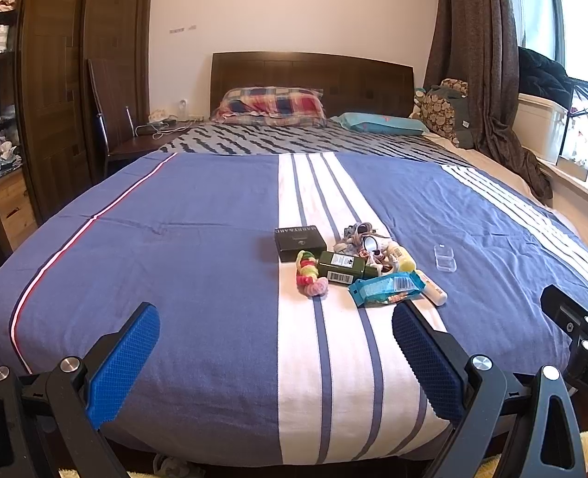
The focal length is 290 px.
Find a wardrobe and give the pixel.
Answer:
[46, 64]

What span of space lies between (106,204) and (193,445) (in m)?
0.534

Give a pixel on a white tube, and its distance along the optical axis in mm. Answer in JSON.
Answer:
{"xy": [432, 288], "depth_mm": 338}

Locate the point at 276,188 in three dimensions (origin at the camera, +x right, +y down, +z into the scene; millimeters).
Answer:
(-42, -121, 681)

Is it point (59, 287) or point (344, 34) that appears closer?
point (59, 287)

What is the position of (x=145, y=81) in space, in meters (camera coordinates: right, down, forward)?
(-1.127, -1.196, 1.720)

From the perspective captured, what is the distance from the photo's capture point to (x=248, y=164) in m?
0.856

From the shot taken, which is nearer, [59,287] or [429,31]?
[59,287]

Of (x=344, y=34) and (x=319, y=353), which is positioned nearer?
(x=319, y=353)

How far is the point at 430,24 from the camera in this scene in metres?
1.541

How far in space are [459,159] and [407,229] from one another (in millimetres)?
980

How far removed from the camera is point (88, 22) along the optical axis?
906 millimetres

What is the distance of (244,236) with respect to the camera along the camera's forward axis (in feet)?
1.569

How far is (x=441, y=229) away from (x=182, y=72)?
205.2 centimetres

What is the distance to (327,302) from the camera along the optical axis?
34.7 centimetres

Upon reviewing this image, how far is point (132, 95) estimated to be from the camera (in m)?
1.630

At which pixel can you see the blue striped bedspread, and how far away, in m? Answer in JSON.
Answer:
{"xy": [185, 226], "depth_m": 0.495}

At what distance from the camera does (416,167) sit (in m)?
0.948

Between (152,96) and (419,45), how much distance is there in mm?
2108

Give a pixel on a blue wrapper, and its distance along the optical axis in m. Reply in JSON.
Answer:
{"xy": [387, 289], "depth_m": 0.339}

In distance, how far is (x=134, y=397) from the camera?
0.783ft

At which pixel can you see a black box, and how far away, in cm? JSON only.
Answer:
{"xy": [300, 241], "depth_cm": 43.6}

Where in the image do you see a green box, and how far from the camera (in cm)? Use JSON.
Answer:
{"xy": [341, 267], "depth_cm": 37.6}
